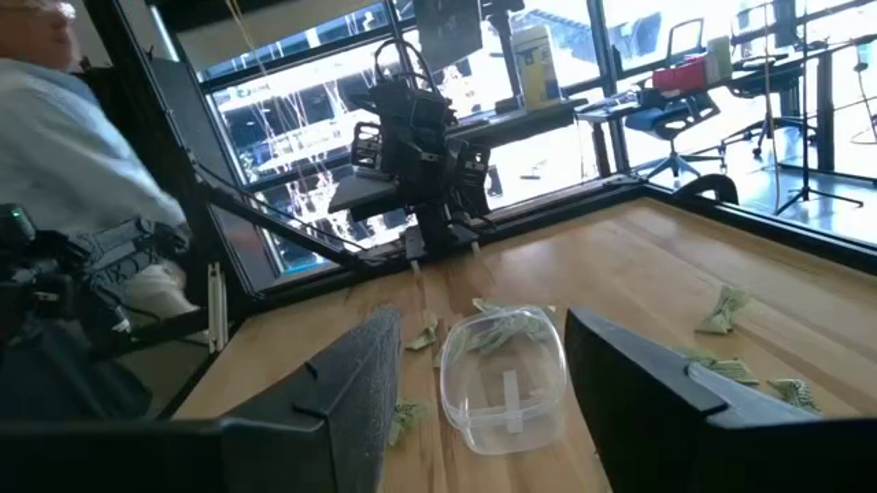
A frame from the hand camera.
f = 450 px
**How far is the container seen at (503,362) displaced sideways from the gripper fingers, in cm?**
Taken left-right from the claw, the container seen at (503,362) is located 4.6 cm right.

